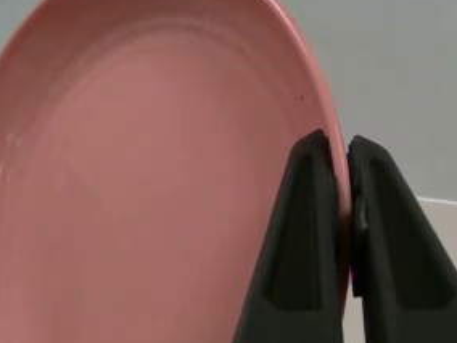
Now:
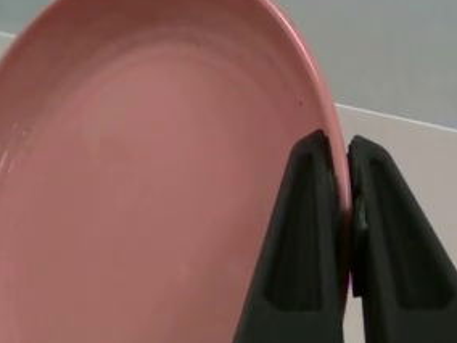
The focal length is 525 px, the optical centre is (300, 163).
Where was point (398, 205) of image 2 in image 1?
on the gripper
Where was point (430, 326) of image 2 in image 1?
on the gripper
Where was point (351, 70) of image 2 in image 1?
hidden
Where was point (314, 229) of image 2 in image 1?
on the gripper
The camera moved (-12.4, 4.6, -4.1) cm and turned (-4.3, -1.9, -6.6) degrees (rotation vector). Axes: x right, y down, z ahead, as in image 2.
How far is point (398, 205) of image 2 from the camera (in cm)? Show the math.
Same point in image 1: it moves with the camera, so can't triangulate
Depth by eye ~ 9.6 cm
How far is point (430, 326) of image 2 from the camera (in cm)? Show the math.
Same point in image 1: it moves with the camera, so can't triangulate
Depth by eye ~ 7.3 cm
